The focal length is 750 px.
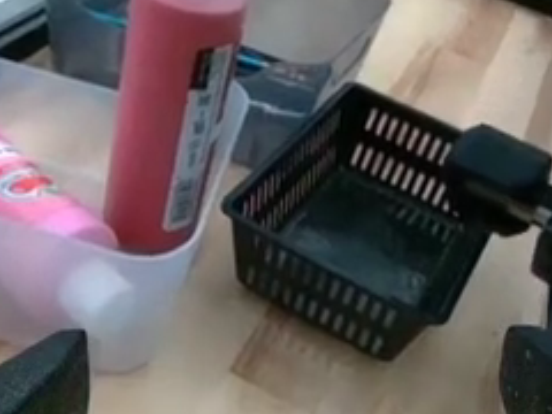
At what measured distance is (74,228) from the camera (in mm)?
305

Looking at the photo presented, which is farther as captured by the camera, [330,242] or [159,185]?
[330,242]

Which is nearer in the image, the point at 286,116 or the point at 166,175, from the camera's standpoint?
the point at 166,175

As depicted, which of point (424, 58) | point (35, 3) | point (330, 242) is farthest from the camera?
point (424, 58)

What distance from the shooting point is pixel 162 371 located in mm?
321

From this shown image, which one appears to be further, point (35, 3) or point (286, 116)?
point (35, 3)

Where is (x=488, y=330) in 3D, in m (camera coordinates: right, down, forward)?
(0.108, 0.063, 0.385)

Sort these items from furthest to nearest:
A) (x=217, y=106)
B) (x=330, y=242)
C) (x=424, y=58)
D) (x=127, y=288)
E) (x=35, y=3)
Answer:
(x=424, y=58), (x=35, y=3), (x=330, y=242), (x=217, y=106), (x=127, y=288)

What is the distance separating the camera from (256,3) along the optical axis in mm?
533

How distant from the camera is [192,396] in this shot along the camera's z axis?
1.035 feet

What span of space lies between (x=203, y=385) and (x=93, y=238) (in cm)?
8.0

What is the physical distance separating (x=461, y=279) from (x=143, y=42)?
0.577 ft

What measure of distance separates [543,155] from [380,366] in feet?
0.39

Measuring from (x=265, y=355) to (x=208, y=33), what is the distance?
14.6cm

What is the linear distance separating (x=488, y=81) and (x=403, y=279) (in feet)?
0.84

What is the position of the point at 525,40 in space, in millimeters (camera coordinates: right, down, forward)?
(216, -145, 666)

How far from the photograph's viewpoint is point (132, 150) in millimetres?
331

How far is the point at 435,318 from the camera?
1.042 feet

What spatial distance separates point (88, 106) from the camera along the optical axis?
1.298 ft

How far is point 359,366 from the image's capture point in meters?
0.35

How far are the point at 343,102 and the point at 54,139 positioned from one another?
16.3cm

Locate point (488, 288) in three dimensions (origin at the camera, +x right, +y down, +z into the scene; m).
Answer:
(0.115, 0.045, 0.411)

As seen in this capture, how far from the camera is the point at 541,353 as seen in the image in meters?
0.10
